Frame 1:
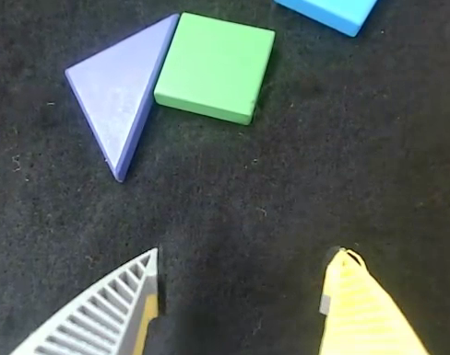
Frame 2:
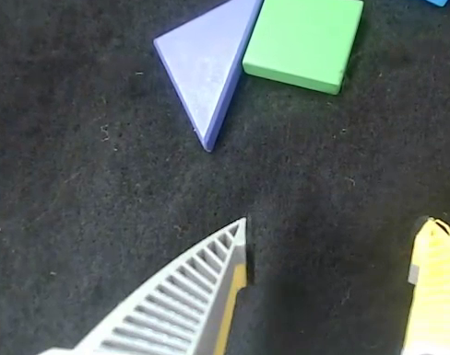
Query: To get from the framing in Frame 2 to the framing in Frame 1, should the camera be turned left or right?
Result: right
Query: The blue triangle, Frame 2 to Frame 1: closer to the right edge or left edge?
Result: left edge
